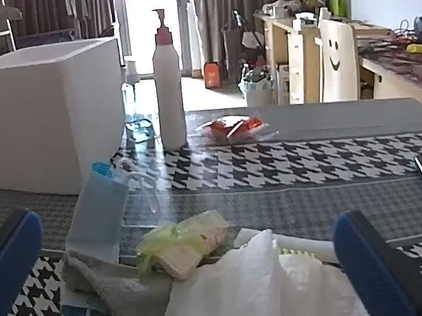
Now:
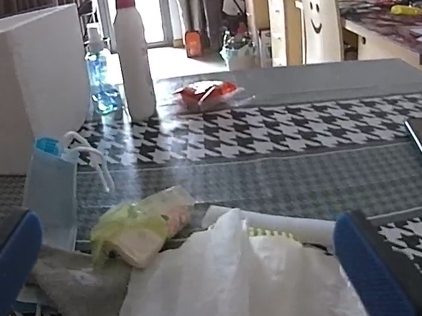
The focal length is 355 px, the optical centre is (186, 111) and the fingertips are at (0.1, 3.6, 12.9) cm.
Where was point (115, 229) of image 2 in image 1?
[160, 245]
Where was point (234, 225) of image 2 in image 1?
[267, 244]
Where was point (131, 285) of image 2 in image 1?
[173, 293]
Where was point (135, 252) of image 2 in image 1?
[177, 265]
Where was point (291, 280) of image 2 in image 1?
[313, 291]
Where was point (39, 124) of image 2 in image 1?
[82, 148]
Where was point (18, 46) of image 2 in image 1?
[68, 76]
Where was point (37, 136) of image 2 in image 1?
[85, 160]
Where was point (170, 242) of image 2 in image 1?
[206, 259]
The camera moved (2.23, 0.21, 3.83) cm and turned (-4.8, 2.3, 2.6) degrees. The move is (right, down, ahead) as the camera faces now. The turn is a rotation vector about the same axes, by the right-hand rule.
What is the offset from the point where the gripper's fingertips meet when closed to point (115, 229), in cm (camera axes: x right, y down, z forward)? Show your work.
Same point in image 1: (160, 245)
Lens distortion: too large to triangulate
Estimated depth ≈ 22.9 cm
Right of the camera ≈ -4.9 cm
Down from the camera ≈ 8.0 cm
From the fingertips = (right, down, depth) − fingertips = (-4.9, 8.0, 22.9) − (0.1, 3.6, 12.9) = (-5.0, 4.4, 10.0) cm
Between the fingers? no
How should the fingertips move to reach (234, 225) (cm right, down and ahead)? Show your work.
Same point in image 1: (267, 244)
Lens distortion: too large to triangulate
Estimated depth ≈ 20.5 cm
Right of the camera ≈ 2.9 cm
Down from the camera ≈ 6.9 cm
From the fingertips = (right, down, depth) − fingertips = (2.9, 6.9, 20.5) − (0.1, 3.6, 12.9) = (2.8, 3.3, 7.6) cm
Between the fingers? no
